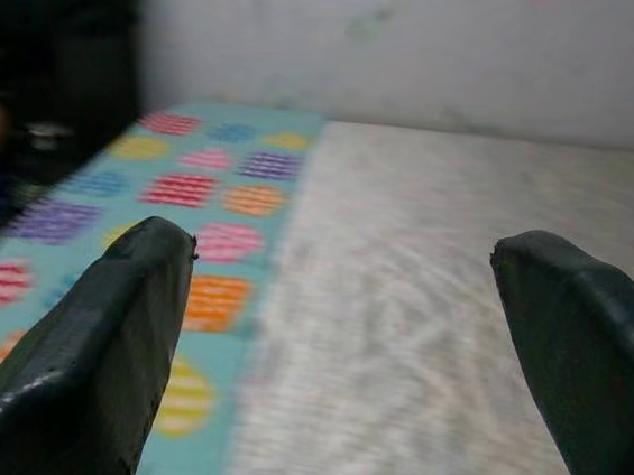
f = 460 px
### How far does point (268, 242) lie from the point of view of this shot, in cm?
The camera is 78.9 cm from point (268, 242).

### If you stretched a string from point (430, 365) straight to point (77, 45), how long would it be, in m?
Best guess: 1.050 m.

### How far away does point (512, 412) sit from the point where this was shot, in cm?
52.8 cm.

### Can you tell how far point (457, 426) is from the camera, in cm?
Somewhere near 50.9 cm.

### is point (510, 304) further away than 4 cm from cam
yes

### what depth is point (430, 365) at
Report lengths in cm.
I'd estimate 58.0 cm.

